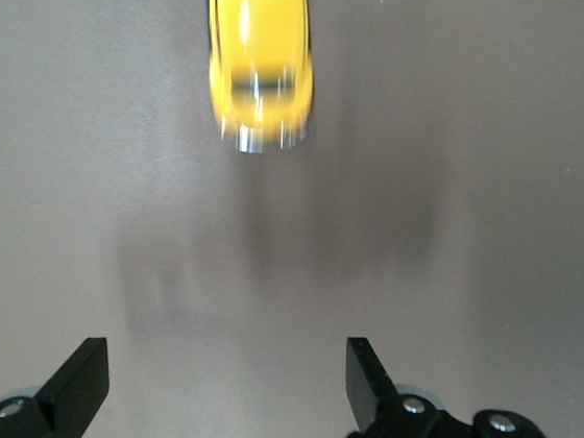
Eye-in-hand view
To bring the tool in line with the car @ (258, 51), nudge it right.
